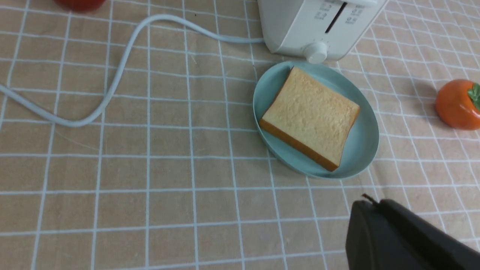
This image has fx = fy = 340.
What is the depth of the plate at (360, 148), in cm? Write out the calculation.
Physical size: about 17.8 cm
Edge pixels: (255, 86), (375, 155)
Apparent size = sqrt((375 - 255)^2 + (155 - 86)^2) = 138 px
Depth = focal length * physical size / apparent size = 340 * 17.8 / 138 = 43.9 cm
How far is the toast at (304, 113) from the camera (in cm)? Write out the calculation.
Physical size: about 10.3 cm
Edge pixels: (276, 96), (346, 139)
Apparent size = sqrt((346 - 276)^2 + (139 - 96)^2) = 82 px
Depth = focal length * physical size / apparent size = 340 * 10.3 / 82 = 42.7 cm
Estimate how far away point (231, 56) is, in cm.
47.7
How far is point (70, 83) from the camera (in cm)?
38.5
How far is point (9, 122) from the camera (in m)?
0.35
